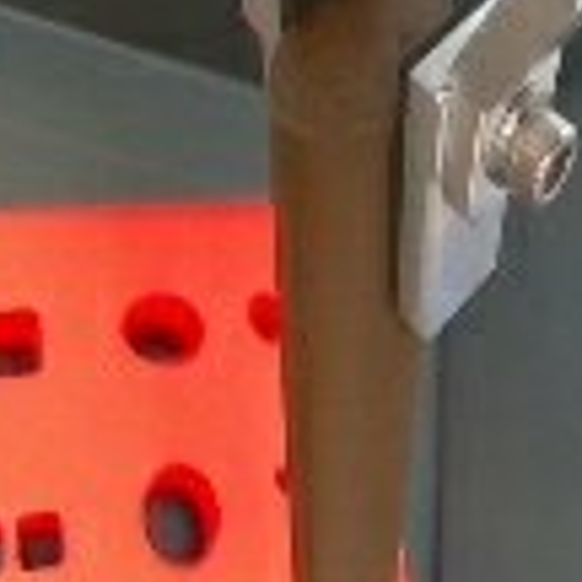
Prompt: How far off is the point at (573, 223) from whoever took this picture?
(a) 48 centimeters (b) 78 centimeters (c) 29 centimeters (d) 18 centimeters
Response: (a)

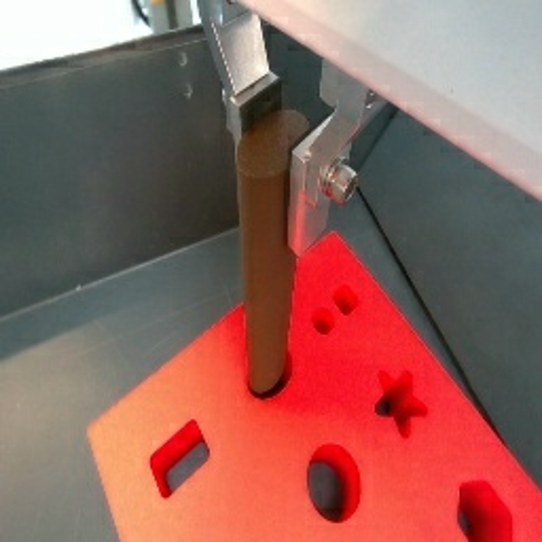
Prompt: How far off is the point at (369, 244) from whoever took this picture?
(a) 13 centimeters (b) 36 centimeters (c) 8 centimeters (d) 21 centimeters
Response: (b)

